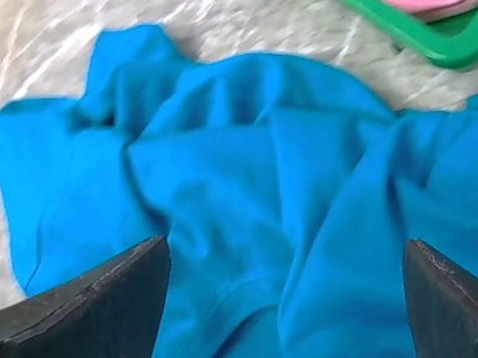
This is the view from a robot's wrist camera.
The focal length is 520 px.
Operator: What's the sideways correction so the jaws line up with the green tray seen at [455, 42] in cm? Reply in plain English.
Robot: About 7.2 cm to the right.
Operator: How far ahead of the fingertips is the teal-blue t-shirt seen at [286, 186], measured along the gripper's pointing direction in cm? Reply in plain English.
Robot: About 7.8 cm.
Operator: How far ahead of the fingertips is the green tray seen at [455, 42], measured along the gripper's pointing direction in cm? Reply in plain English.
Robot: It's 11.4 cm.
